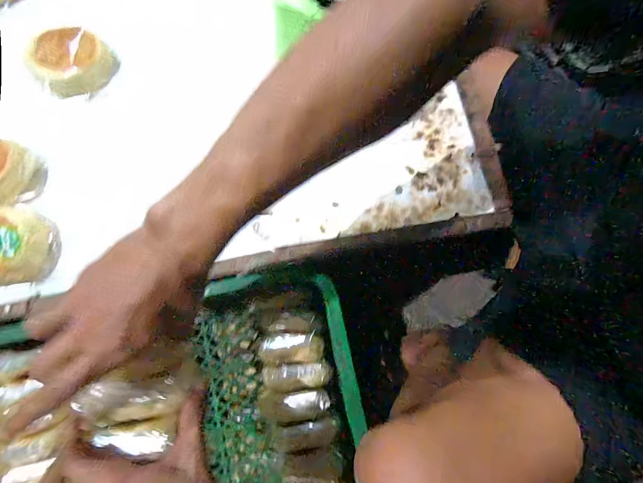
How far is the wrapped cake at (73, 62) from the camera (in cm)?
43.4
